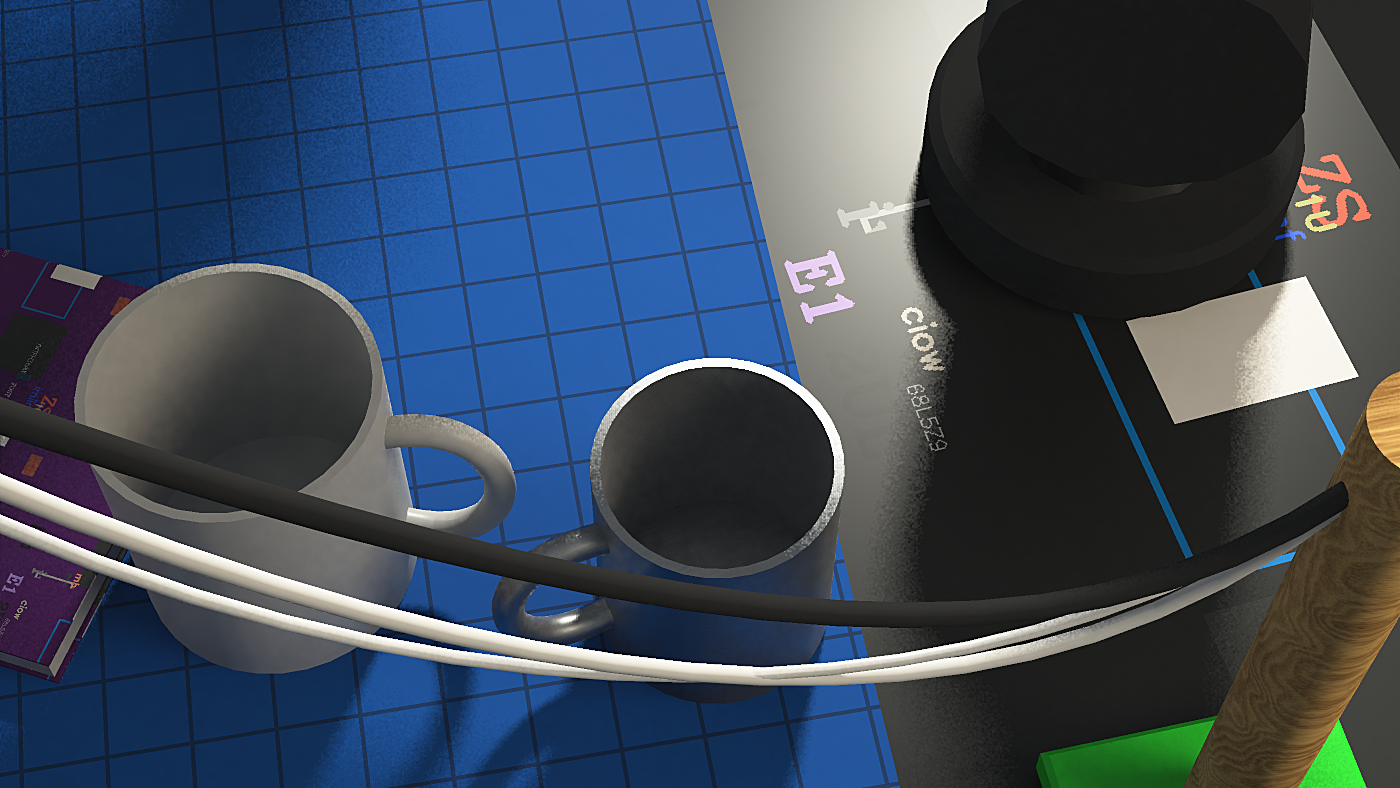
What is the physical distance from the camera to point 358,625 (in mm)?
720

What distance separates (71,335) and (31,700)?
0.131m

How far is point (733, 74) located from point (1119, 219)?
166 millimetres

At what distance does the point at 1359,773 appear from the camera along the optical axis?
27.26 inches

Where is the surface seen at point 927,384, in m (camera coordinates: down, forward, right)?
(-0.003, 0.784, 0.079)

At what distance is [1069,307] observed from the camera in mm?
793

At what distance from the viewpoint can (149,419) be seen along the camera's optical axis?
28.23 inches

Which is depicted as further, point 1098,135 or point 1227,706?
point 1098,135

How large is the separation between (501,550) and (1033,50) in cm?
32.7

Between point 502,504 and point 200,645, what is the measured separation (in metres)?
0.109

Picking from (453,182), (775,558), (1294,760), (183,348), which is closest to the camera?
(1294,760)

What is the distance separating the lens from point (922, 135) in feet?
2.765

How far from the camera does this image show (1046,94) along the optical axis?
2.359ft

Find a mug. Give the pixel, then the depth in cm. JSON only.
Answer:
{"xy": [706, 504], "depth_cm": 75.3}

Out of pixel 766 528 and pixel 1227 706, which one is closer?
pixel 1227 706

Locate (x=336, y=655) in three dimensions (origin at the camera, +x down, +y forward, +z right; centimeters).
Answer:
(8.4, 72.6, -11.7)

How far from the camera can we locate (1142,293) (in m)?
0.782

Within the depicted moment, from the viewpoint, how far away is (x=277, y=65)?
0.859 m
